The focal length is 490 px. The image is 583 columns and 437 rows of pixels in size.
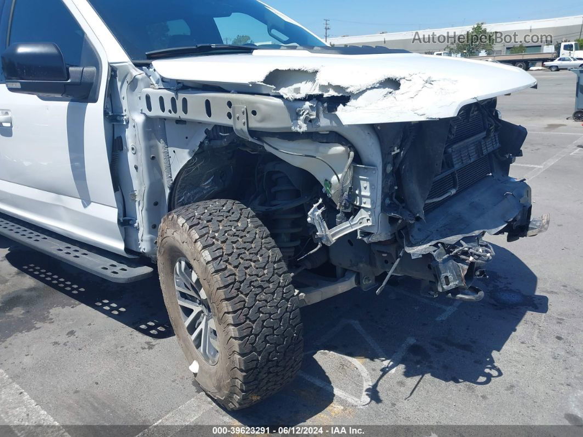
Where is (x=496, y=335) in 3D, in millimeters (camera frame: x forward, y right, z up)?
(3193, 1327, -759)

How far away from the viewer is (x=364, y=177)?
2.14m

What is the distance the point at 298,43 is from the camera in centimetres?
382

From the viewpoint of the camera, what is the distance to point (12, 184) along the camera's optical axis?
408 centimetres

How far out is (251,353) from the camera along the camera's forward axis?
2271 millimetres

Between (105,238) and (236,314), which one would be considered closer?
(236,314)

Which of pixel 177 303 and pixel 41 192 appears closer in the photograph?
pixel 177 303

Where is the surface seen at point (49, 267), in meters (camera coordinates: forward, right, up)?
(4.51, -2.21, -0.45)

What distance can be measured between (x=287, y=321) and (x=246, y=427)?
61cm

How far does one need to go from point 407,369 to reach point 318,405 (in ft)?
2.03

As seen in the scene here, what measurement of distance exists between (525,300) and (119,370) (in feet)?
9.36

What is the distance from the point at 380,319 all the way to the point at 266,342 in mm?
1366

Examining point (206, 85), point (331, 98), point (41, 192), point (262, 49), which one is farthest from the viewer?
point (41, 192)

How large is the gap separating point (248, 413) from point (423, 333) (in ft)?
4.30

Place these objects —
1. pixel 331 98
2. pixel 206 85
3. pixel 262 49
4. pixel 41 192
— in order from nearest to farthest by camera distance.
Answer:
pixel 331 98, pixel 206 85, pixel 262 49, pixel 41 192

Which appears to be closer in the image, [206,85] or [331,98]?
[331,98]

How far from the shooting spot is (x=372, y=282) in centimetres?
285

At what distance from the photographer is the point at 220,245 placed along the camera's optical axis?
2373 millimetres

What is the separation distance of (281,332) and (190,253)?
0.60 meters

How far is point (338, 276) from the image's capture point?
9.77 feet

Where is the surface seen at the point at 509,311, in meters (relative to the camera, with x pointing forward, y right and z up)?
(3.47, 1.53, -0.66)

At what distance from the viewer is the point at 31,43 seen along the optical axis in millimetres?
2744

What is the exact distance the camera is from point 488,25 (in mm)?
77563
